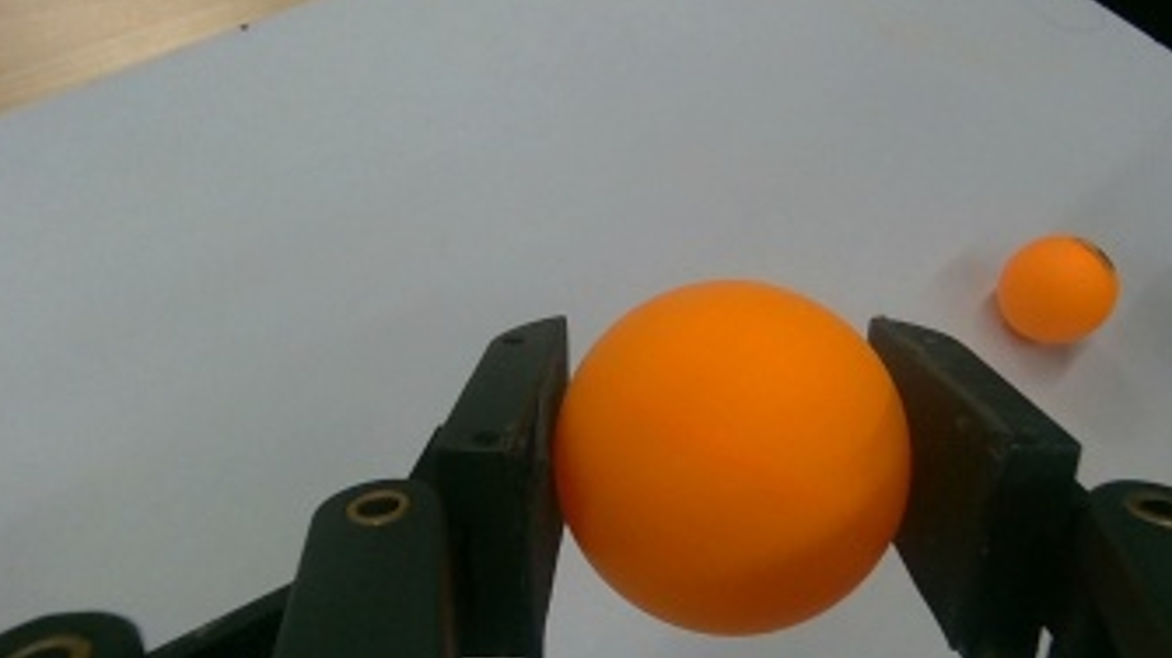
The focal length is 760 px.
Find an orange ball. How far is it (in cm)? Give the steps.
Position in the image: (729, 446)
Edges: (607, 333), (857, 583)
Span in the image = √((857 - 607)² + (583 - 333)²) = 354 px
Actual span ≈ 4.1 cm
Distance from the camera = focal length × actual span / span in the image = 760 × 4.1 / 354 = 8.8 cm
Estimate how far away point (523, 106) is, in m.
0.306
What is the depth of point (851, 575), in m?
0.086
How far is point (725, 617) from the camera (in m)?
0.086
